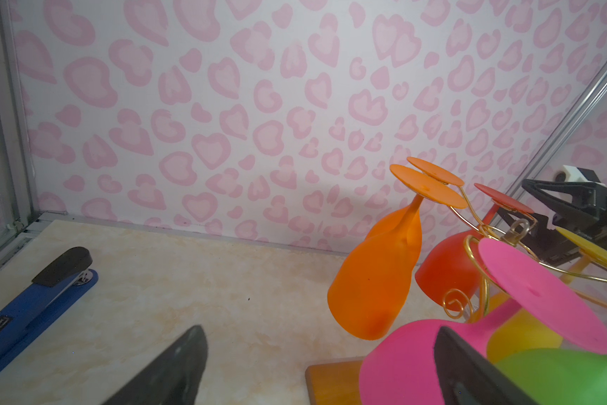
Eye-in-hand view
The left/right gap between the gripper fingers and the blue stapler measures 340 mm left.
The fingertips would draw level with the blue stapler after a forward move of 189 mm.
